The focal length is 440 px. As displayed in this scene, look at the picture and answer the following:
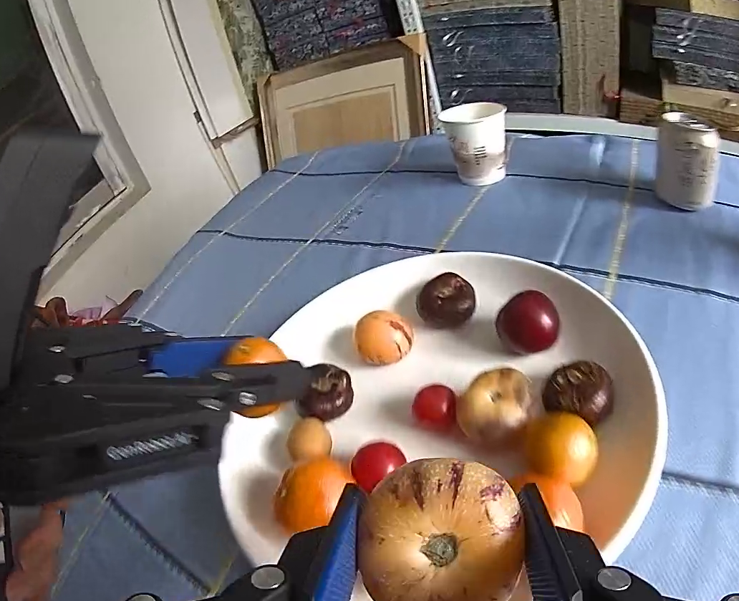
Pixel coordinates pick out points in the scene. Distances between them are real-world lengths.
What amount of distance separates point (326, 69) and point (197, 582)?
147.1 cm

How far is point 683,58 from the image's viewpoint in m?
0.82

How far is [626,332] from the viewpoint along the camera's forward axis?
22.3cm

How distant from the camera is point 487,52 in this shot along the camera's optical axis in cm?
114.2

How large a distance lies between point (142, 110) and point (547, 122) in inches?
49.45

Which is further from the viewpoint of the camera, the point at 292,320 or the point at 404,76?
the point at 404,76

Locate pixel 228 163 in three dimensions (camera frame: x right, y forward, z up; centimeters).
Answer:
(-52.8, 152.4, 51.5)

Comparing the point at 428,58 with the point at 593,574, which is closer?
the point at 593,574

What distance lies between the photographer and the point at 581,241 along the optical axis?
0.35 meters

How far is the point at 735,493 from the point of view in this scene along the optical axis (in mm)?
157

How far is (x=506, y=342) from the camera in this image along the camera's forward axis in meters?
0.26

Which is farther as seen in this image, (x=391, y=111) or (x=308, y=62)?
(x=308, y=62)

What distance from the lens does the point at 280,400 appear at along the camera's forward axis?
0.607 ft

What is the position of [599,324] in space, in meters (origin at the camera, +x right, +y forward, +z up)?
(0.138, 0.242, -0.011)

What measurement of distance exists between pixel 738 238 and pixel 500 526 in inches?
15.36

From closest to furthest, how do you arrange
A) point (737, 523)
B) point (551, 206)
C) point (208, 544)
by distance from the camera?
point (737, 523) → point (208, 544) → point (551, 206)

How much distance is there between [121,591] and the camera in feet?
0.76

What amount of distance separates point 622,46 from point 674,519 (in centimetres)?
135.6

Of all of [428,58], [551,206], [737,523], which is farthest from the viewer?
[428,58]

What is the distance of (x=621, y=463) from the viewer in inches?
7.06

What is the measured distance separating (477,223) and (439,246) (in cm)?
4.8

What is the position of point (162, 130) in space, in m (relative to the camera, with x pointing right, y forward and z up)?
(-0.702, 1.287, 0.590)

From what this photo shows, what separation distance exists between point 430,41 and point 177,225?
99.1 centimetres
